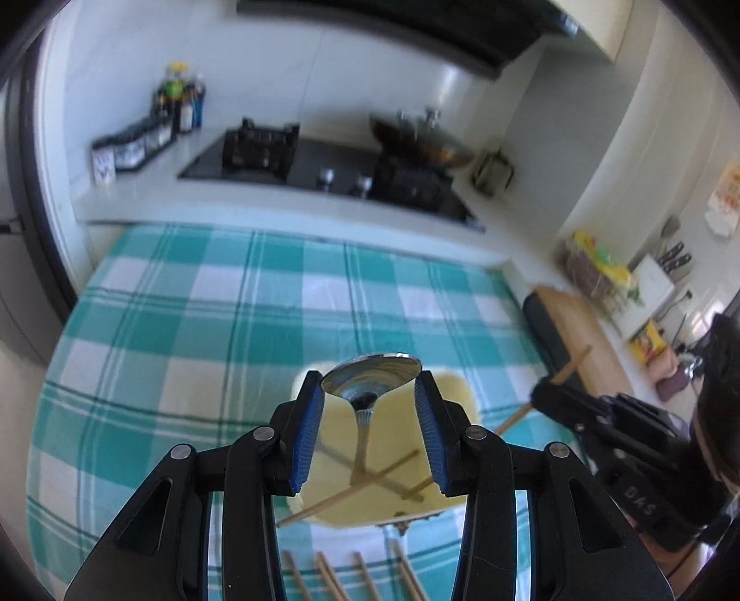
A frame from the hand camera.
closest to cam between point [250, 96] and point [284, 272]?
The closer one is point [284, 272].

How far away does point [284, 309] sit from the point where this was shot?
40.6 centimetres from the camera.

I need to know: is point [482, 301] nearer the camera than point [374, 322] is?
No

